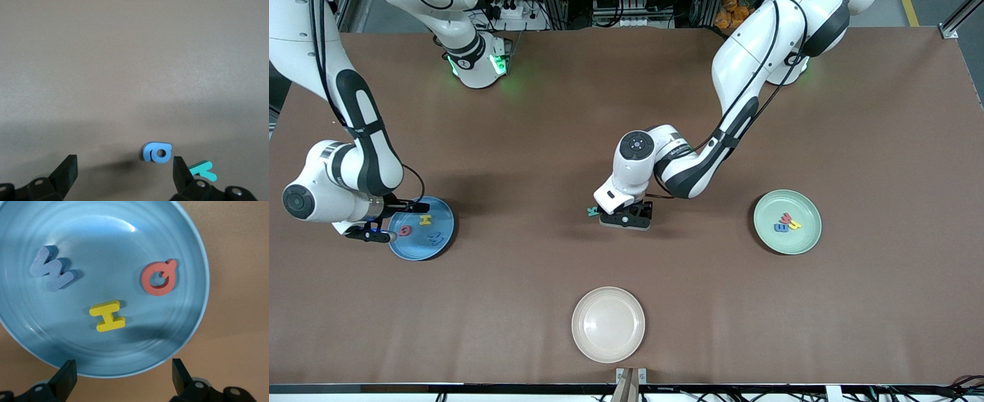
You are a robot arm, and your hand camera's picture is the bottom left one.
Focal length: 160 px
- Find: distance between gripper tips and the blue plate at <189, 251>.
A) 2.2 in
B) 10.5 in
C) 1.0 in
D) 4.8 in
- D)
